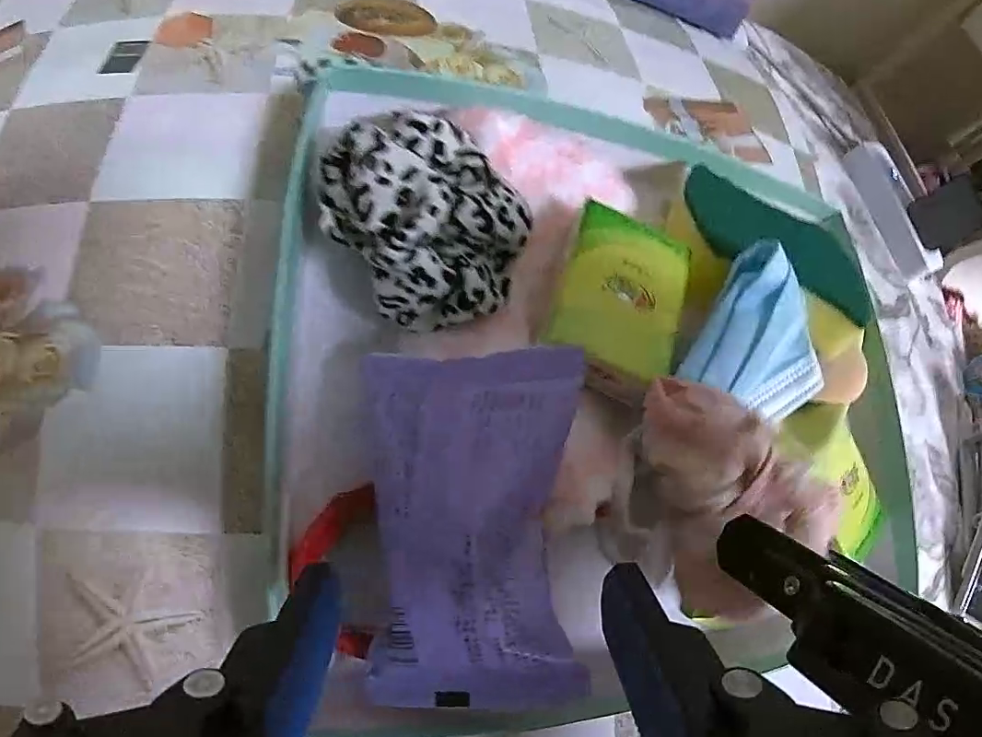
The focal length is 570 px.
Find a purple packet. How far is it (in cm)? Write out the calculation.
Position in the image: (467, 436)
Edges: (472, 358), (478, 707)
Apparent size = sqrt((478 - 472)^2 + (707 - 358)^2) = 349 px
Actual size ≈ 9.3 cm
Distance from the camera = focal length * actual size / apparent size = 570 * 9.3 / 349 = 15.2 cm
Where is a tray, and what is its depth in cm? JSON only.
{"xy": [323, 324], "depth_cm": 18.5}
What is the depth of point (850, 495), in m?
0.213
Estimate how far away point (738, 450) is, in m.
0.168
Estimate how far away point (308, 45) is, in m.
0.216
